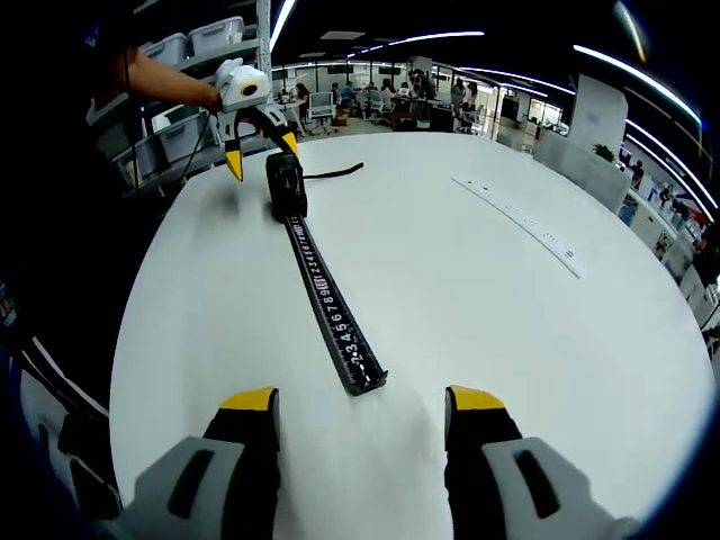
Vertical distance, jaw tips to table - 0.03 m.
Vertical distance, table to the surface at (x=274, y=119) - 0.13 m.
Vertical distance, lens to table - 0.16 m.
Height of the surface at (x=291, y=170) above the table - 0.07 m.
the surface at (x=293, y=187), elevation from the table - 0.05 m.
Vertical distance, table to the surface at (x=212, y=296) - 0.00 m.
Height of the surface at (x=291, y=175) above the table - 0.06 m.
